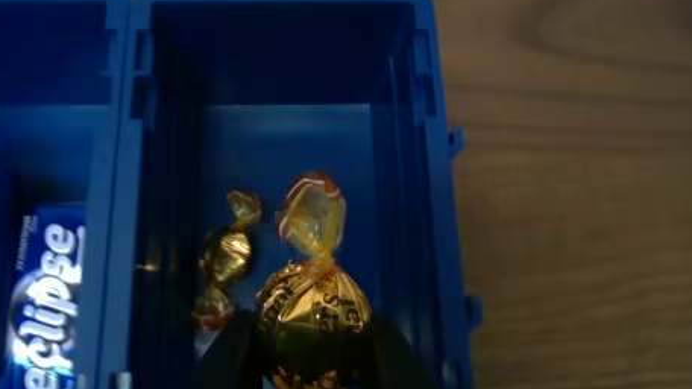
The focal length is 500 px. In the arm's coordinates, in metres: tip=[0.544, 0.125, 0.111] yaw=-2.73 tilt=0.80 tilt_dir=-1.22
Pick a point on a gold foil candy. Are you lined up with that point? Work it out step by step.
Gold foil candy: at (313, 313)
Where the gripper would land if lowered straight down: (323, 314)
Error right in the picture ~ -0.002 m
Error up in the picture ~ 0.000 m
Picture right, in the arm's axes = (cos(yaw), sin(yaw)) = (cos(-2.73), sin(-2.73)) = (-0.916, -0.400)
Picture up, in the arm's axes = (-sin(yaw), cos(yaw)) = (0.400, -0.916)
Move = error right * picture right + error up * picture up = -0.002 * (-0.916, -0.400) + 0.000 * (0.400, -0.916) = (0.002, 0.001) m
Goal = tip + move = (0.544, 0.125) + (0.002, 0.001) = (0.546, 0.126) m
Distance to move = sqrt(0.002**2 + 0.001**2) = 0.002 m
Lined up (within 0.02 m)? 0.002 < 0.02, so yes
